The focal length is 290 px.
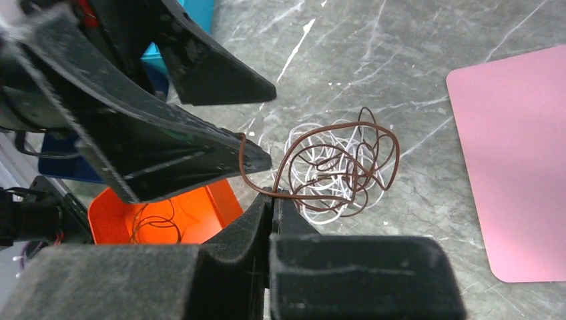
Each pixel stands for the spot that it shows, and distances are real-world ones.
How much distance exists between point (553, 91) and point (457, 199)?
138 millimetres

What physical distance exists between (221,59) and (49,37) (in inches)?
4.34

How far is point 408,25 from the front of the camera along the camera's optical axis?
343 millimetres

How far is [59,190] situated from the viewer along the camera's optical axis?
51.1cm

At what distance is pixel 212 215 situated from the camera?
0.389 m

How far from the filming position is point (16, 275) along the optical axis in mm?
503

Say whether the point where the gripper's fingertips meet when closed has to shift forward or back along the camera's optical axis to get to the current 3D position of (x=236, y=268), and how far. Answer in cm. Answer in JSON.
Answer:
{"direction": "back", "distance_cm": 10.4}

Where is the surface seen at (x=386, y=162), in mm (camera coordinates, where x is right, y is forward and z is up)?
(111, 325, -4)

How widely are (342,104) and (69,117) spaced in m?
0.288

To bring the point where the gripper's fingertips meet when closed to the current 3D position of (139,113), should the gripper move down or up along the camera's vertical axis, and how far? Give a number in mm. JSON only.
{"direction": "up", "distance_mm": 39}

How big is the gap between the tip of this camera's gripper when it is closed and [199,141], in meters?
0.051

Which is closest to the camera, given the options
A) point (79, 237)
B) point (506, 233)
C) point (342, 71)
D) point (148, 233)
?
point (506, 233)

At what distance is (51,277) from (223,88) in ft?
0.663

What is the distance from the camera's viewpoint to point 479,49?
0.311 m

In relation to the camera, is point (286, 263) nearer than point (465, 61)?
Yes

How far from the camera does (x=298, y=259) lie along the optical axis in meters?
0.033

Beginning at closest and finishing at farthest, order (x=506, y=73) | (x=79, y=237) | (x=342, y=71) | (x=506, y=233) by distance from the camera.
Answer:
(x=506, y=233)
(x=506, y=73)
(x=342, y=71)
(x=79, y=237)

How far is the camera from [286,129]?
376 mm

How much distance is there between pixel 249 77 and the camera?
213 millimetres

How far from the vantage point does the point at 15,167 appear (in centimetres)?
56.6

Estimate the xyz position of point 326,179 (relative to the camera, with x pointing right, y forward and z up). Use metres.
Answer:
(0.045, 0.345, -0.024)

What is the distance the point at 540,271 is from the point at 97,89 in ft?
1.185

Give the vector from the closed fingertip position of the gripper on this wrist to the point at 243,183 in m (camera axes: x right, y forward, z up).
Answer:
(-0.053, 0.236, -0.014)

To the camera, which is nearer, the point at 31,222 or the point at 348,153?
the point at 348,153

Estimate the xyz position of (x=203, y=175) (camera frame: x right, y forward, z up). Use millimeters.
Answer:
(-51, 175, -10)
